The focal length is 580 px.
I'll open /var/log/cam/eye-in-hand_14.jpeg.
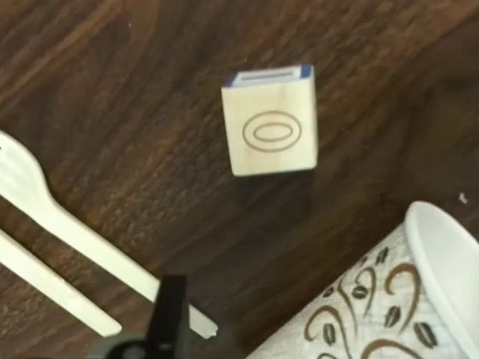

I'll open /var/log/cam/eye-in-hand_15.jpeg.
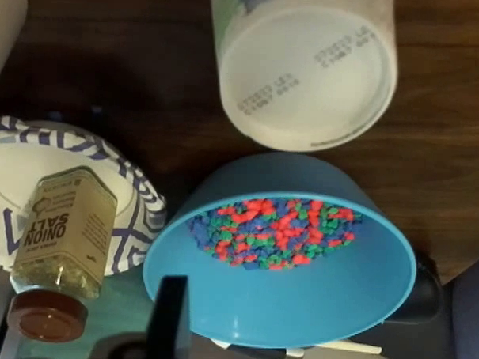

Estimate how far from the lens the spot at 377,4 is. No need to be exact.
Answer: Approx. 19 cm.
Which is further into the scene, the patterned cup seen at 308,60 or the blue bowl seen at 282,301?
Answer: The blue bowl.
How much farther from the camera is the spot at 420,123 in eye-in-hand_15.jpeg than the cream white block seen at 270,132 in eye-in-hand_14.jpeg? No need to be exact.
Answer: 16 cm.
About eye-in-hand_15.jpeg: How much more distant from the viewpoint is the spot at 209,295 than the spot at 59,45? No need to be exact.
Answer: Approx. 9 cm.
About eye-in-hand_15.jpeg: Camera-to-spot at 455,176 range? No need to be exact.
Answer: Approx. 39 cm.
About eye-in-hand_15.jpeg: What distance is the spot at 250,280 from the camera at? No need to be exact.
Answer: Approx. 44 cm.
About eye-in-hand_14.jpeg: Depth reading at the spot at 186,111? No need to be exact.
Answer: Approx. 23 cm.
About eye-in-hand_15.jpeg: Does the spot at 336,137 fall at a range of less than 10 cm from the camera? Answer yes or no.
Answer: No.
